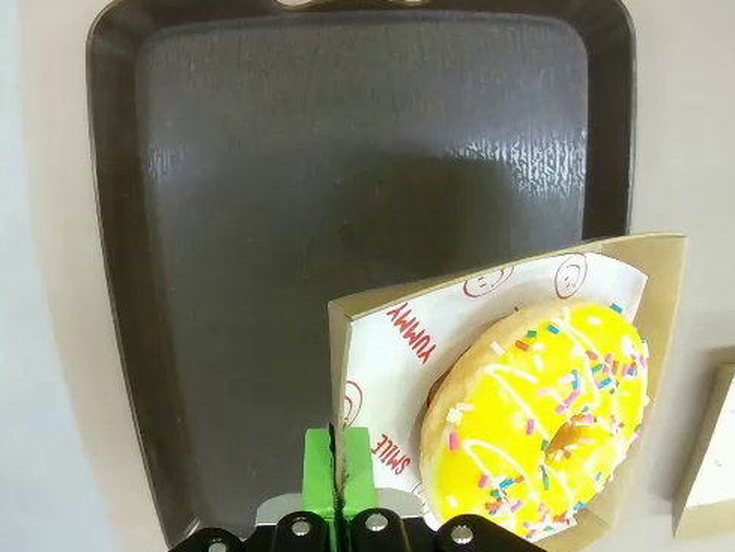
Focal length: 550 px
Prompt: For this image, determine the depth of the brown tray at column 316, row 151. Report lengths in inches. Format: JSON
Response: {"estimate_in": 11.2}

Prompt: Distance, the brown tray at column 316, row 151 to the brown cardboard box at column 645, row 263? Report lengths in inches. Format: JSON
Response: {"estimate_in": 7.1}

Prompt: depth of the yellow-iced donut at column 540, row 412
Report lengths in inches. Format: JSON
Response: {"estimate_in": 5.7}

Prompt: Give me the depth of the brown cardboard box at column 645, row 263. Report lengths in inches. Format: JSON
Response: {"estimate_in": 6.5}

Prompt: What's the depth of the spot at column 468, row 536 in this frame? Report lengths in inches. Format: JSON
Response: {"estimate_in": 3.8}

